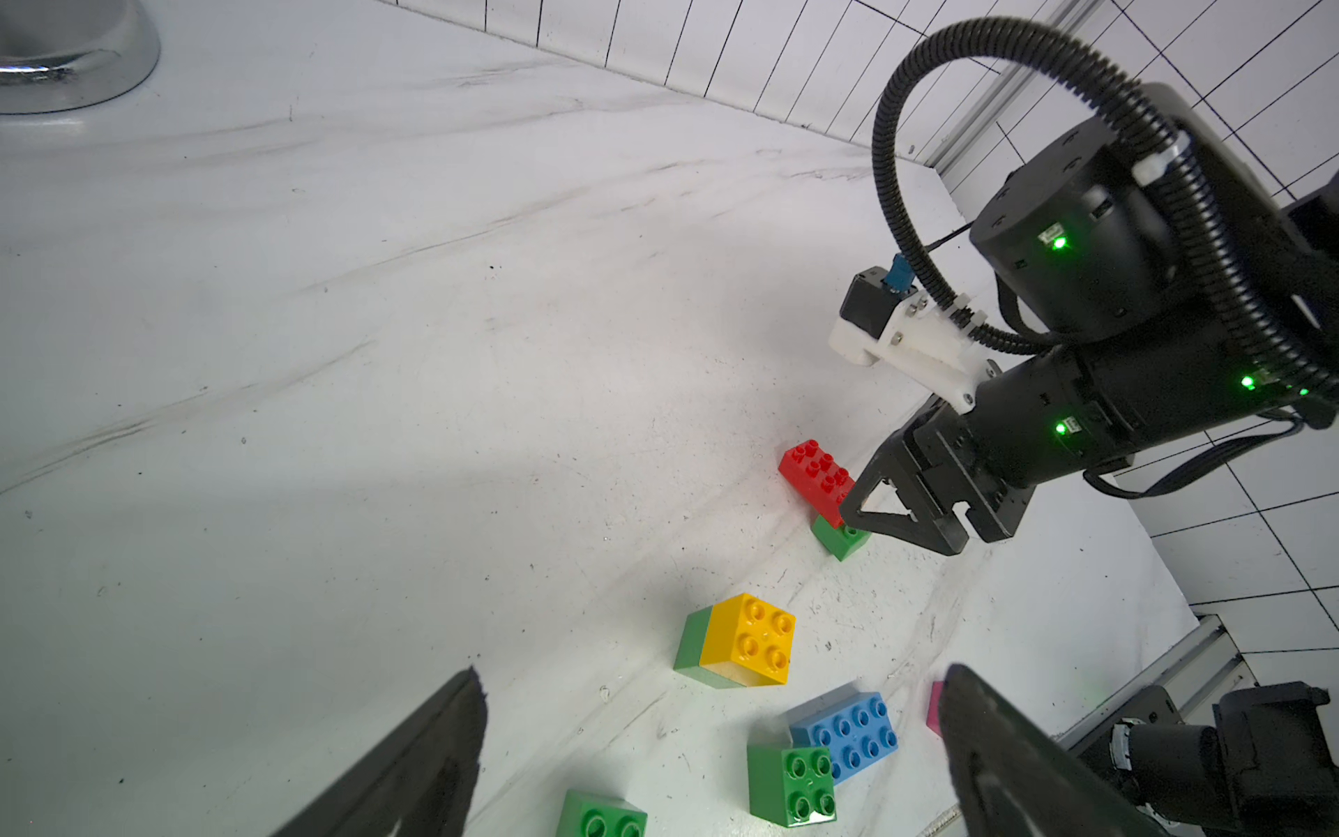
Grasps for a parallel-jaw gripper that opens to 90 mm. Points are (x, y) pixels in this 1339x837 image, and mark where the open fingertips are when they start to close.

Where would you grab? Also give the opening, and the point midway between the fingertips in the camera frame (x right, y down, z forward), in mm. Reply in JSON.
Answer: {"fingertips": [[701, 586], [776, 702]], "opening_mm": 67, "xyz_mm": [24, 111, 250]}

